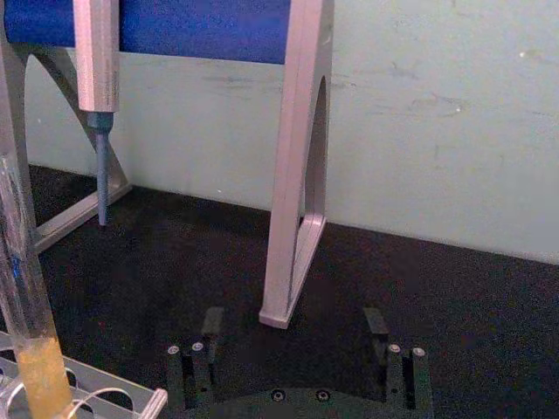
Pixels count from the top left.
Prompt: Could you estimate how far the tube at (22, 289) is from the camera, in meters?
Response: 0.147

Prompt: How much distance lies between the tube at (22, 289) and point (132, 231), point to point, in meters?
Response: 0.268

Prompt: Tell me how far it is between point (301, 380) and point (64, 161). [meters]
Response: 0.489

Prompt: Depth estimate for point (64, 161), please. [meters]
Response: 0.531

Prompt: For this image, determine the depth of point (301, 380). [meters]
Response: 0.255

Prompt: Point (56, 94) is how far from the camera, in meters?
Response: 0.471

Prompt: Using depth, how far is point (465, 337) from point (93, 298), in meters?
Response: 0.331

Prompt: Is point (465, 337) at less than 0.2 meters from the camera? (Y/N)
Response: N.

